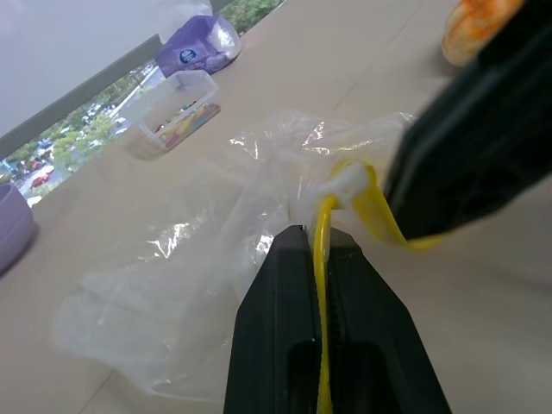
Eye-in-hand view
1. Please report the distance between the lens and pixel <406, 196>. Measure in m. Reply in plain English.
Seen from the camera, pixel <406, 196> lies at a depth of 0.084 m.
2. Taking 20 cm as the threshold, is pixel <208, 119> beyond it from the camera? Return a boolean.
true
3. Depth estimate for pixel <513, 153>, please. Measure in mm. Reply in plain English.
Pixel <513, 153> appears at a camera distance of 71 mm.
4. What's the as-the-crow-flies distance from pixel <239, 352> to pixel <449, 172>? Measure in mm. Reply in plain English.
Measured point to point, pixel <239, 352> and pixel <449, 172> are 59 mm apart.
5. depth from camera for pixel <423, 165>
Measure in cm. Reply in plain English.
The z-distance from the camera to pixel <423, 165> is 7.9 cm.
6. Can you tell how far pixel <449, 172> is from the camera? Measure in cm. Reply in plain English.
The range from the camera to pixel <449, 172> is 7.6 cm.
